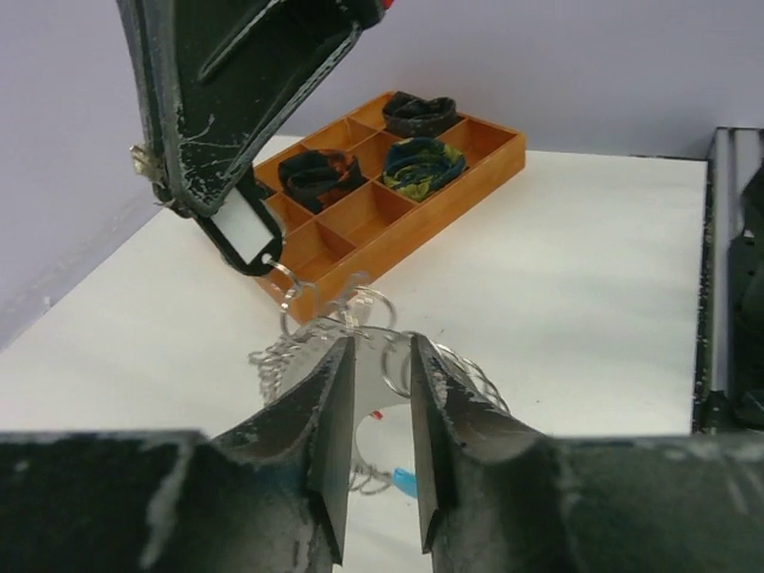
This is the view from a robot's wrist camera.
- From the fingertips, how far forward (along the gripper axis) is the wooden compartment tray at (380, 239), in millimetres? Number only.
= 263
